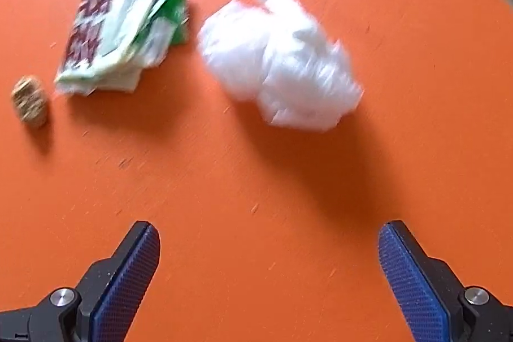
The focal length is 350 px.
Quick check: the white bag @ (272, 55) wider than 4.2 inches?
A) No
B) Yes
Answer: A
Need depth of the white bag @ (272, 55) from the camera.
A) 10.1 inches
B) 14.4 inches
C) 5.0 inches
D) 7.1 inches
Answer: C
